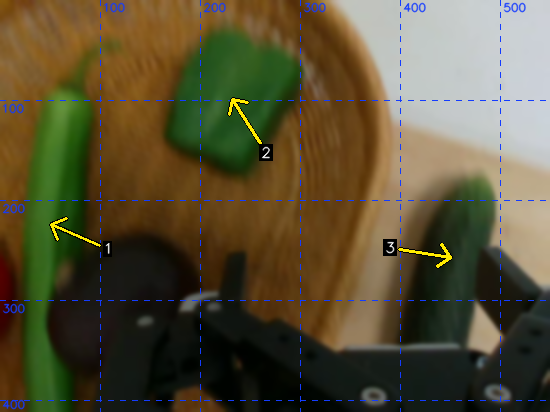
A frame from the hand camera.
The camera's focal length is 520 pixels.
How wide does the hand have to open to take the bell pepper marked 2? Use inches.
2.5

